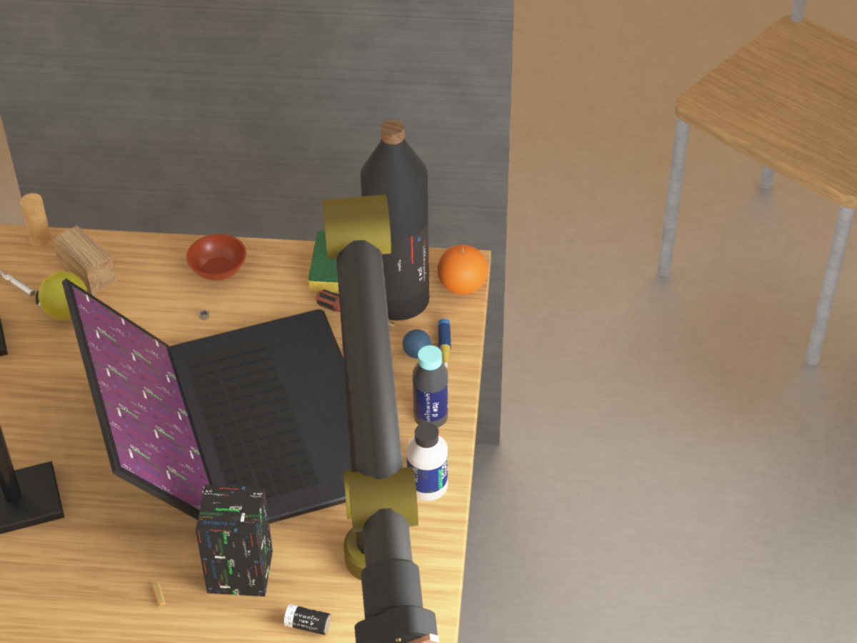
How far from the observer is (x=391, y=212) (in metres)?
2.164

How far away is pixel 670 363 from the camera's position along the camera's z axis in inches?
134.14

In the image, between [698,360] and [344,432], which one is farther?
[698,360]

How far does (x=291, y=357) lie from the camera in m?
2.250

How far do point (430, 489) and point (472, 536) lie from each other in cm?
105.4

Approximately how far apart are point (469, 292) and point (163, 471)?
1.776ft

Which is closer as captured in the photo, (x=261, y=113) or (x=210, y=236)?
(x=210, y=236)

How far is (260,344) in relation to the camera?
7.432 feet

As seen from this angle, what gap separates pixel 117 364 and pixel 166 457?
0.141m

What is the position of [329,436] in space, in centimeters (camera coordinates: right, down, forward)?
(-12.8, 14.8, 215.4)

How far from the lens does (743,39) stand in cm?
415.2

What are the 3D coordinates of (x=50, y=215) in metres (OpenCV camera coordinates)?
(-0.662, -0.186, 2.912)

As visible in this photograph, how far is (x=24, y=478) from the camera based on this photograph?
2108 millimetres

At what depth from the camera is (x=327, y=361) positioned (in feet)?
7.364

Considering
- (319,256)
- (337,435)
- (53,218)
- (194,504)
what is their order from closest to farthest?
(194,504)
(337,435)
(319,256)
(53,218)

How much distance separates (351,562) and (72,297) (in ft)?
1.609

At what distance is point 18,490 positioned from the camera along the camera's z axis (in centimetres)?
207.3
